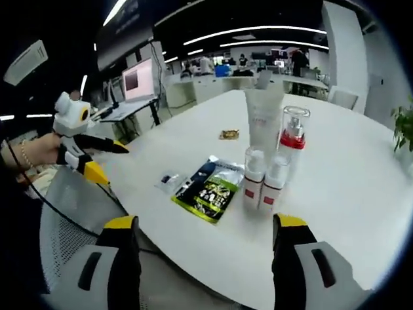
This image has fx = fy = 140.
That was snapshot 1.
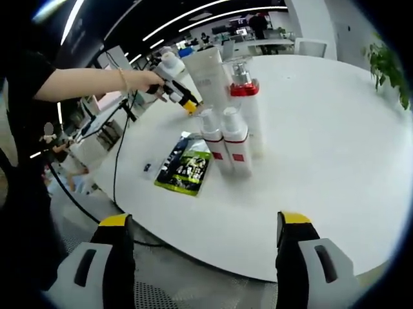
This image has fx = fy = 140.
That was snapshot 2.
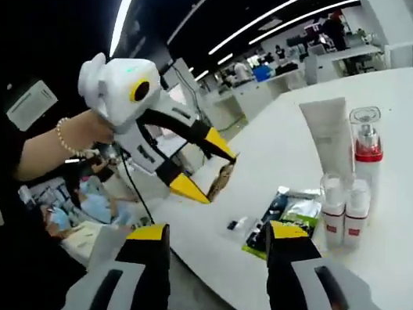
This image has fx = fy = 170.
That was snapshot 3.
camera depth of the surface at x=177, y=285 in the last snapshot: 25.2 cm
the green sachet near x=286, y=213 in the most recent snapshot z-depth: 26.7 cm
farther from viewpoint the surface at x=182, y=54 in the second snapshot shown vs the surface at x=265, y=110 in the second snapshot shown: the surface at x=182, y=54 in the second snapshot shown
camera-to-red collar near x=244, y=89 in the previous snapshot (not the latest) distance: 15.2 cm
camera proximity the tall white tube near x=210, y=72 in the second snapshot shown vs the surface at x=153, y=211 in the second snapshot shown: the tall white tube near x=210, y=72 in the second snapshot shown
